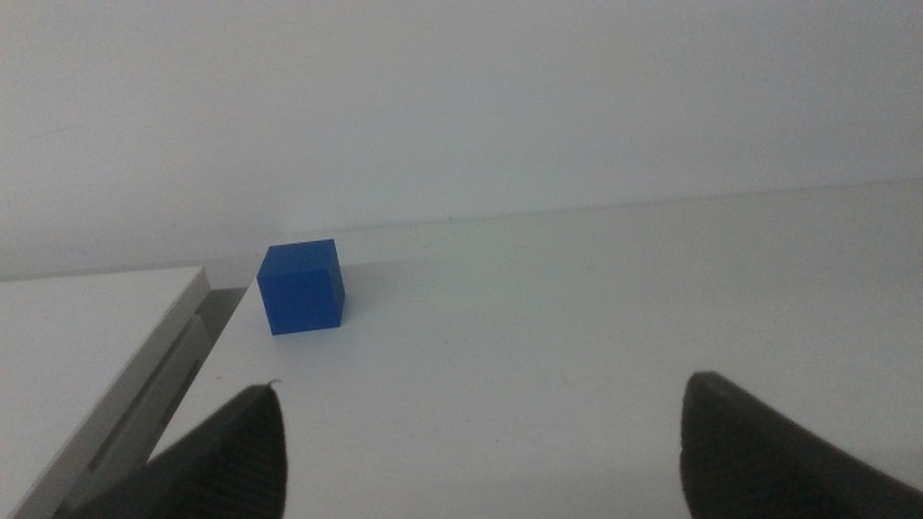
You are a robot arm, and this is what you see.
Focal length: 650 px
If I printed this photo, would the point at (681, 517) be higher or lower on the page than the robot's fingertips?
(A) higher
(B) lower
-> B
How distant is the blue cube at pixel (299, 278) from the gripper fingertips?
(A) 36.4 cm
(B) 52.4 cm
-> A
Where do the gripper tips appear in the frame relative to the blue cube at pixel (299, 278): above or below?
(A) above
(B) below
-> B
